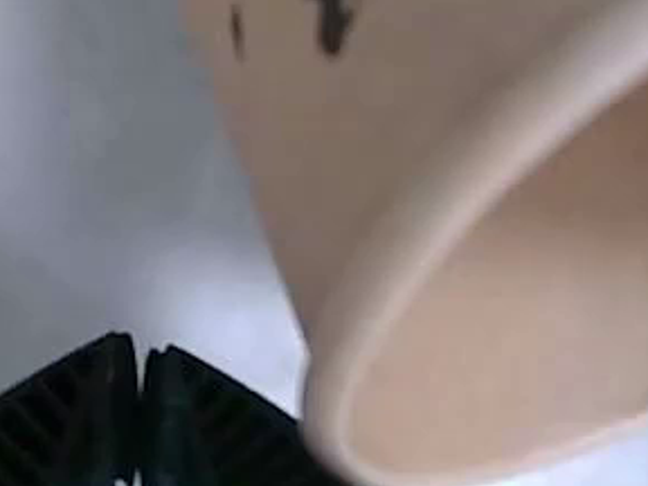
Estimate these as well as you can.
From where the picture was taken, pixel (x=12, y=19) is about five inches away.
Pixel (x=19, y=172) is at a depth of five inches.
The camera's distance to pixel (x=183, y=403) comes out to five inches.
In camera coordinates, pixel (x=183, y=293) has a depth of five inches.
Going straight from pixel (x=140, y=329) to pixel (x=19, y=172) covers one inch.
Pixel (x=156, y=91) has a depth from the camera of five inches.
Measured from the camera, pixel (x=79, y=174) is five inches away.
